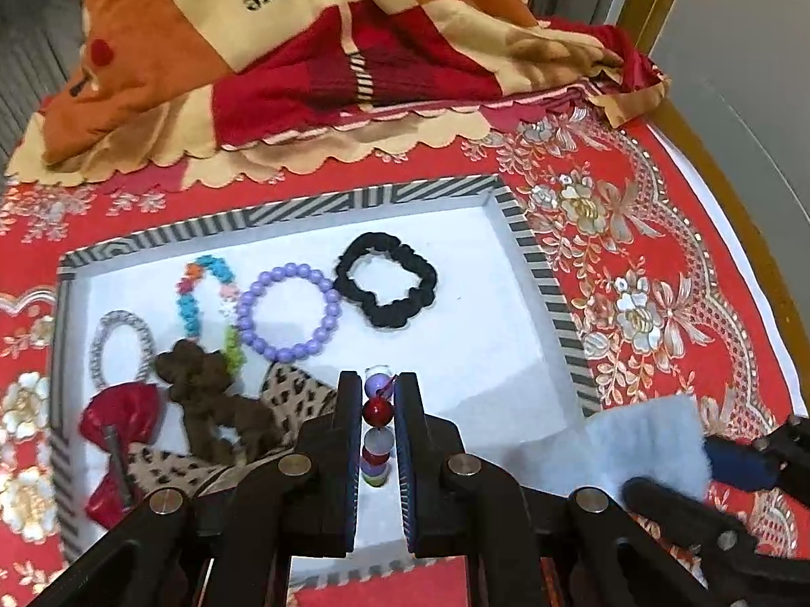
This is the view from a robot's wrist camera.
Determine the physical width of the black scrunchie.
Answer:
6.4 centimeters
